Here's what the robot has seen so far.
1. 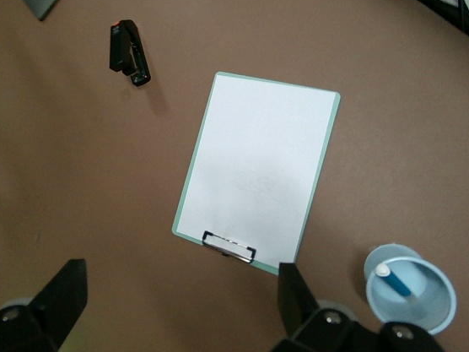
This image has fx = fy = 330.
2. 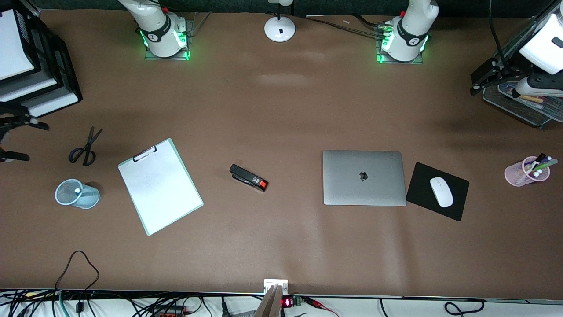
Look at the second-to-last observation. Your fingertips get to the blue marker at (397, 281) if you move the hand 24.8 cm right, 12.8 cm down and 22.0 cm forward.
